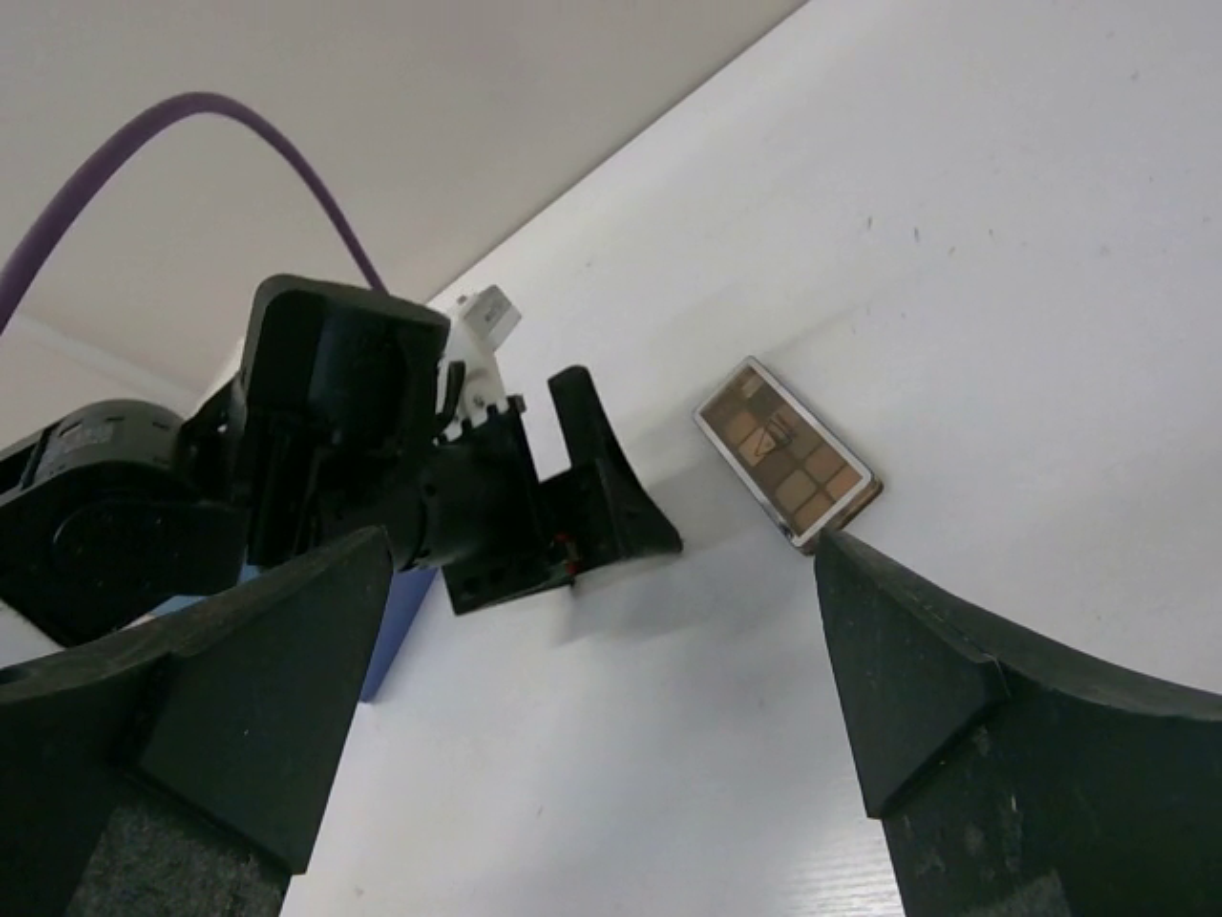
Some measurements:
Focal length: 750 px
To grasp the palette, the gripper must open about 0.050 metres.
